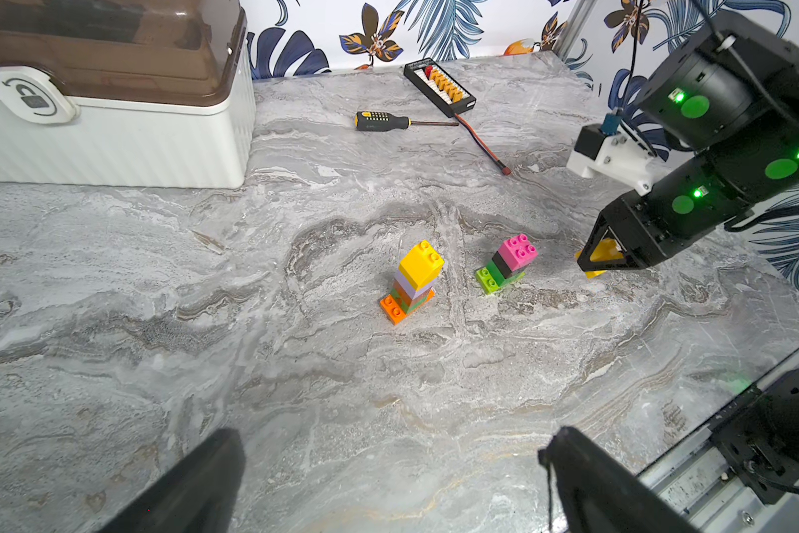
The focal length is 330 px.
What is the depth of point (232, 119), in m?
0.39
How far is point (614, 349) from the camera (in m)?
0.43
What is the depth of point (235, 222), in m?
0.43
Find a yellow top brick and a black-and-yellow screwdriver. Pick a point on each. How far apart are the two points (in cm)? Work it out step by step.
Yellow top brick: pixel (420, 266), depth ≈ 33.9 cm
Black-and-yellow screwdriver: pixel (371, 121), depth ≈ 54.8 cm
Difference across the image ≈ 22.8 cm
Depth difference = 54.8 - 33.9 = 20.9 cm
Total distance = √(difference across the image² + depth difference²) = √(22.8² + 20.9²) = 30.9 cm
